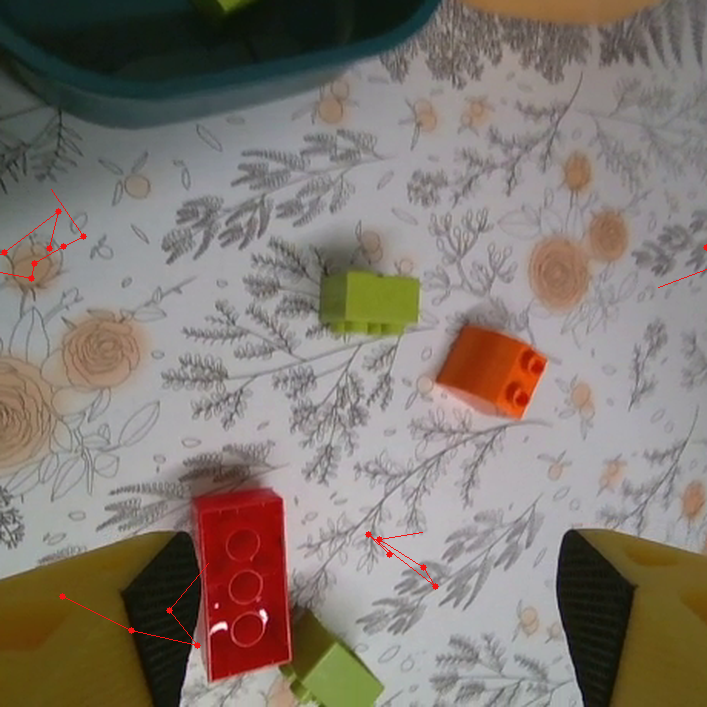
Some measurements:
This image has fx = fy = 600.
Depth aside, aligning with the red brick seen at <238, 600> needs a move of two inches to the left and four inches down.
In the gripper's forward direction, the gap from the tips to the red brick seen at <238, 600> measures three inches.
